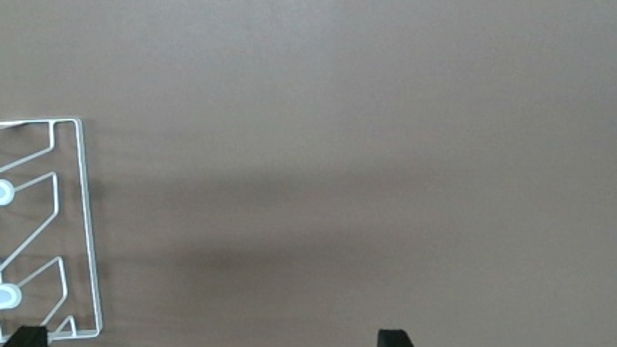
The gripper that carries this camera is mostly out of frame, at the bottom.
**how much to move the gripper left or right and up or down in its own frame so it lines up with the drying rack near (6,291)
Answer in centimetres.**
left 17.7 cm; down 8.4 cm

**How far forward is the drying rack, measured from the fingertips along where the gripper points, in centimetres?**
25.2 cm

